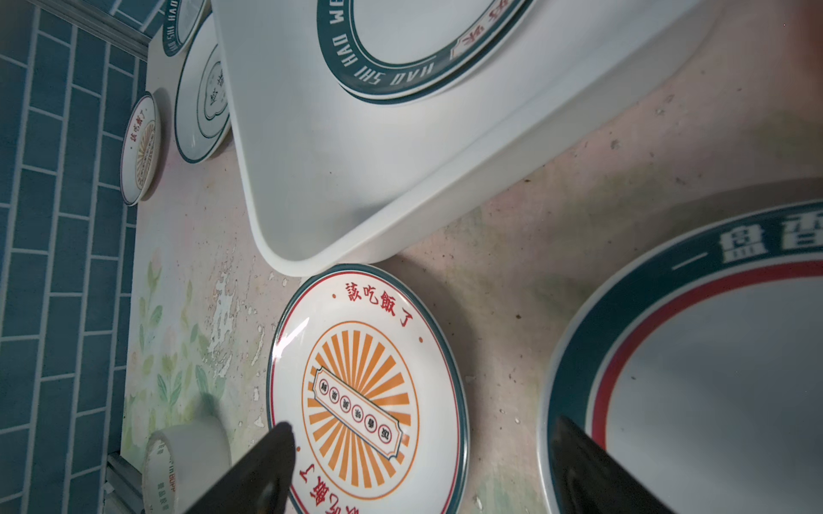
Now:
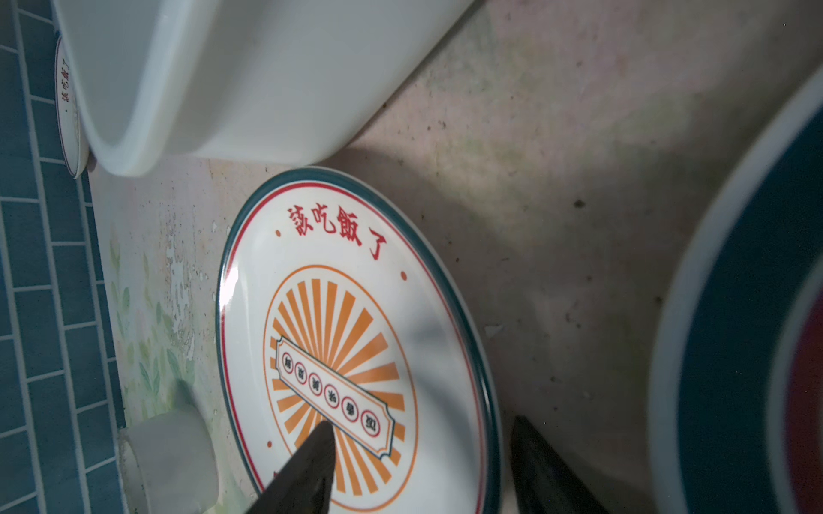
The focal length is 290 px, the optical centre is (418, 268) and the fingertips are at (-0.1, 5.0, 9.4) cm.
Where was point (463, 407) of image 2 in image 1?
[450, 425]
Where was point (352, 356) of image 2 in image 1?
[377, 386]
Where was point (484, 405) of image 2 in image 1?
[461, 424]
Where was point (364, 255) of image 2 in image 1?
[395, 322]
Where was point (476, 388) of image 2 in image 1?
[458, 413]
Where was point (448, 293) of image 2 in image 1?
[446, 352]
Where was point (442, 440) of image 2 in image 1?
[434, 445]
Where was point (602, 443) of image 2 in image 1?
[523, 450]
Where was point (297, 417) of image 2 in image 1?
[325, 429]
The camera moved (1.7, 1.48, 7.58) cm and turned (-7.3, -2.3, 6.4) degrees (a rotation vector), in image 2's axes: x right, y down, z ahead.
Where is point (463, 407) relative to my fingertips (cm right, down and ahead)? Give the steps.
Match in image 1: (450, 425)
Lens distortion: small, but non-square pixels can throw off triangulation
Estimated depth ≈ 9.5 cm
Right of the camera ≈ 1.5 cm
Down from the camera ≈ 4.2 cm
From the fingertips = (right, down, depth) - fingertips = (1.5, 4.2, 9.5) - (-0.1, 5.0, 9.4) = (1.6, -0.8, 0.1) cm
Would closing now pinch that exact spot? yes
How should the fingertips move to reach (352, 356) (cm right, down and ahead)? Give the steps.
Match in image 1: (377, 386)
Lens distortion: small
Without the rotation = (377, 386) rotated by (7.3, 2.3, -6.4) degrees = (401, 348)
Shift in x = 401 - 352 = 49 px
Pixels from centre = 401 - 418 = -17 px
Depth = (focal length × move right - pixels from centre × move ahead) / shift = (290 × 1.7 - (-17) × 7.58) / 49 = (493 - (-128.86)) / 49 = 621.86 / 49 = 12.7 cm
Right of the camera ≈ -2.9 cm
Down from the camera ≈ 3.6 cm
From the fingertips = (right, down, depth) - fingertips = (-2.9, 3.6, 12.7) - (-0.1, 5.0, 9.4) = (-2.8, -1.4, 3.3) cm
Would closing now pinch that exact spot? no
